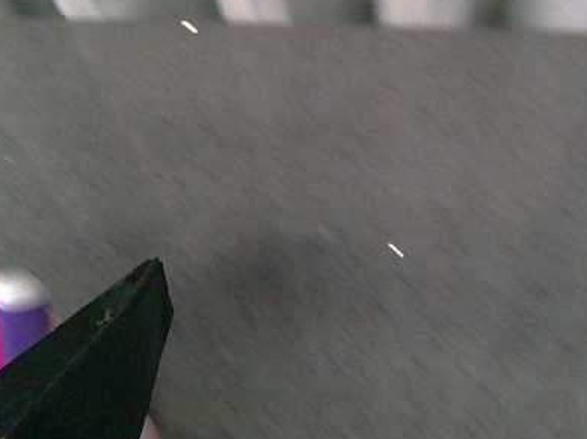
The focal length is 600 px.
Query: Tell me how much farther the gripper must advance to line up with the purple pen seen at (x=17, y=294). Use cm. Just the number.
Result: 6.4
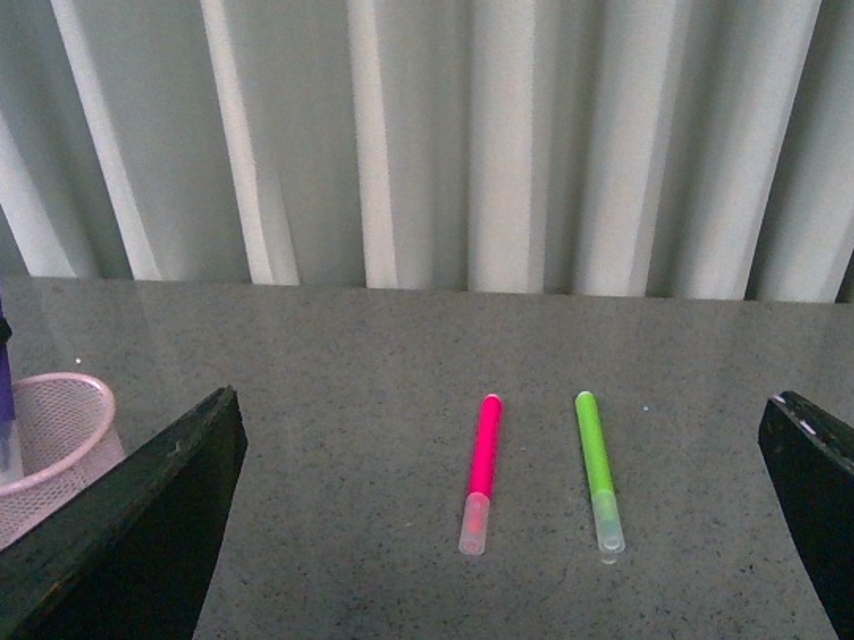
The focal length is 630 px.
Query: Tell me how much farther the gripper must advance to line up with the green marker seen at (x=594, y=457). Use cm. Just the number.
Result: 23.5
